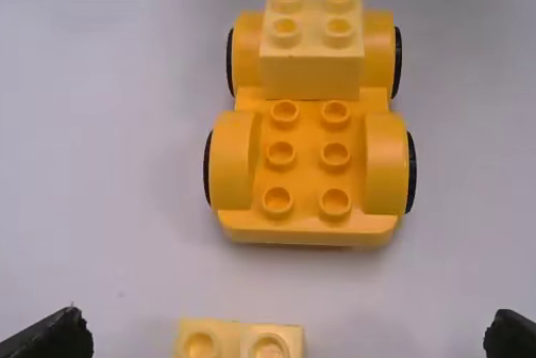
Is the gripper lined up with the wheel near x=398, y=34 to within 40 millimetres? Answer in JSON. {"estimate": false}
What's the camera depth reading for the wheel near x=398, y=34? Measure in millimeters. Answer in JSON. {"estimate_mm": 145}
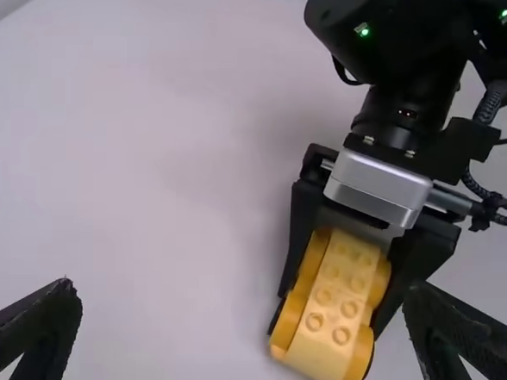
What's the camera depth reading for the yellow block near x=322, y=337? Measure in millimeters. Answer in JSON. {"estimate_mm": 195}
